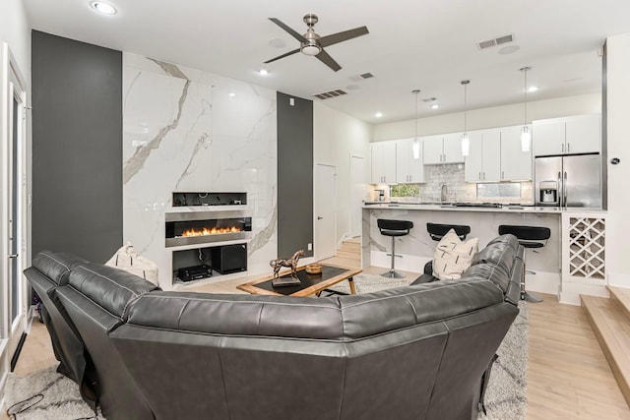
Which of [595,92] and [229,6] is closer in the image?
[229,6]

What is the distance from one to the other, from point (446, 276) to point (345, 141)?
16.4 ft

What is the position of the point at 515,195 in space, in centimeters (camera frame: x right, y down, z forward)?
(407, -30, 665)

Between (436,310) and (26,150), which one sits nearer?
(436,310)

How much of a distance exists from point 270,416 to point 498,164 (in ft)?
21.8

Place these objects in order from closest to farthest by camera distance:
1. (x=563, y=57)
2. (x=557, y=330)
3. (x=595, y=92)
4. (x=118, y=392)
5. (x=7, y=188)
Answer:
(x=118, y=392) < (x=7, y=188) < (x=557, y=330) < (x=563, y=57) < (x=595, y=92)

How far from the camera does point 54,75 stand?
12.1 feet

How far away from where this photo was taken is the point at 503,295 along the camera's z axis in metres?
1.46

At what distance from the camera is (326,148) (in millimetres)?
6867

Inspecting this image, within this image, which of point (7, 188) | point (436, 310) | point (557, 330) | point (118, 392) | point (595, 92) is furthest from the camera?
point (595, 92)

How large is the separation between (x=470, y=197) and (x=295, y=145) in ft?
13.2

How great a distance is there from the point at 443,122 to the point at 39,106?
7217mm

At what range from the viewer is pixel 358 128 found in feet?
26.2

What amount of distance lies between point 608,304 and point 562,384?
195 centimetres

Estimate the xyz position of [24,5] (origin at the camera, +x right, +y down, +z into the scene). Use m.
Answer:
(-2.77, -1.95, 3.12)

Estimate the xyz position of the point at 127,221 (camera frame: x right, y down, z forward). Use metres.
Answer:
(-2.40, 0.15, 4.19)

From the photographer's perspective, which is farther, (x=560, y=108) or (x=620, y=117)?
(x=560, y=108)

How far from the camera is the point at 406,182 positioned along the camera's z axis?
7.69 m

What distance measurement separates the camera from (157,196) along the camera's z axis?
4.44 m

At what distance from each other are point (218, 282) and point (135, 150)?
219 centimetres

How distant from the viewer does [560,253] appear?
13.7 feet

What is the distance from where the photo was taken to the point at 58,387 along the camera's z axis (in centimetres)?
223

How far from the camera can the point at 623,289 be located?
11.9 ft
